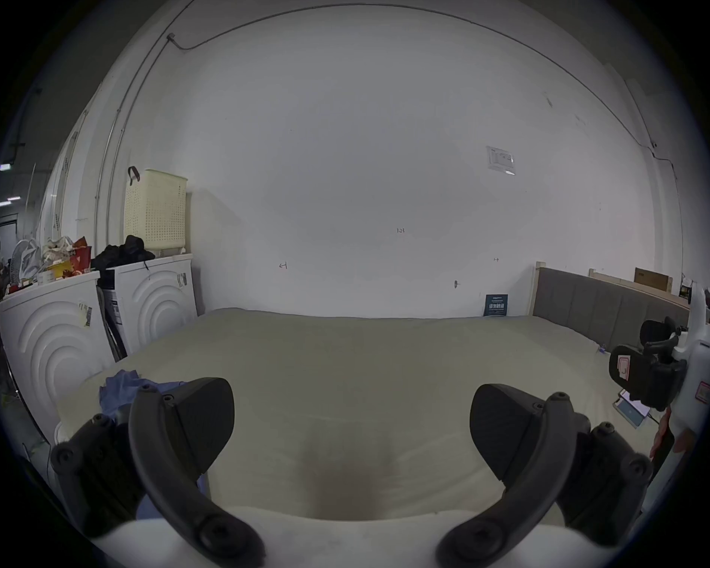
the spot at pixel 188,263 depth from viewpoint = 1.017 m
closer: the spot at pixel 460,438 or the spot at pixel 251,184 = the spot at pixel 460,438
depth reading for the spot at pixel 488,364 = 0.605 m
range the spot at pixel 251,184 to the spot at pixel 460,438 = 1.426 m
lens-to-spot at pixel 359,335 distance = 0.892 m
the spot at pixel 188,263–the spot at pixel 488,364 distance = 1.568 m
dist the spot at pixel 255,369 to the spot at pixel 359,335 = 0.453 m
